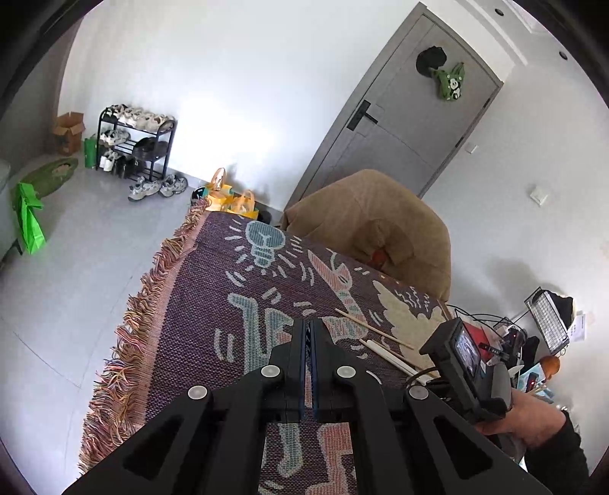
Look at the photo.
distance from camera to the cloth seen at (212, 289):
293 millimetres
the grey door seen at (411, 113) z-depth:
1206 millimetres
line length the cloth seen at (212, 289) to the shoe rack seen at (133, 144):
1713 millimetres
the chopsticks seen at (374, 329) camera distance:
390 millimetres
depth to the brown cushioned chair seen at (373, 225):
651 millimetres
